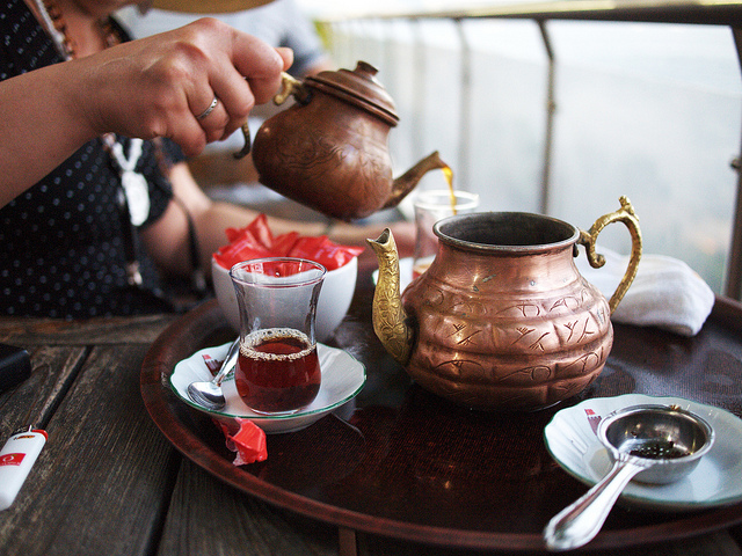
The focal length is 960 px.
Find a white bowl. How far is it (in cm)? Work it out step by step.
Position in the image: (325, 305)
Endpoints: (217, 295), (351, 298)
Apparent size = sqrt((351 - 217)^2 + (298 - 295)^2) = 134 px
True size: about 9.6 cm
Depth = focal length * true size / apparent size = 960 * 9.6 / 134 = 68.8 cm
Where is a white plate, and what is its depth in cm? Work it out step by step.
Position in the image: (326, 400)
Endpoints: (171, 386), (361, 388)
Apparent size = sqrt((361 - 171)^2 + (388 - 386)^2) = 190 px
True size: about 11.7 cm
Depth = focal length * true size / apparent size = 960 * 11.7 / 190 = 59.1 cm
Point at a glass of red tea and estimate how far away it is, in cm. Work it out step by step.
Position in the image: (277, 333)
Endpoints: (277, 257), (277, 412)
Apparent size = 412 - 257 = 155 px
True size: about 9.3 cm
Depth = focal length * true size / apparent size = 960 * 9.3 / 155 = 57.6 cm
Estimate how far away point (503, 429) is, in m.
0.57
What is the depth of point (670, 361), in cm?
66.1
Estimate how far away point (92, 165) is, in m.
0.88
